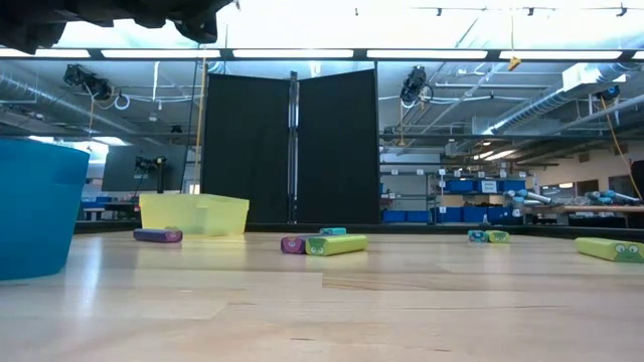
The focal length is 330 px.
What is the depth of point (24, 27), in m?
0.269
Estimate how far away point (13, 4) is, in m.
0.242
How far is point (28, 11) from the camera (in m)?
0.246
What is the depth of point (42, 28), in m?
0.296
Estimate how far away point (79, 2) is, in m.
0.237
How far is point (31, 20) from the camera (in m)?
0.258
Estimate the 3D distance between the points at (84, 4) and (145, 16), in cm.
3.9
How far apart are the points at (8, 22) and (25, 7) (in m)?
0.030
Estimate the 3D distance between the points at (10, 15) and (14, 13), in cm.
0.6
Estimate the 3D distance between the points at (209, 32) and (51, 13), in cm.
11.9
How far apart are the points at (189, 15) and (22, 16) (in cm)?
12.5
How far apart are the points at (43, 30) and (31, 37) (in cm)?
1.2
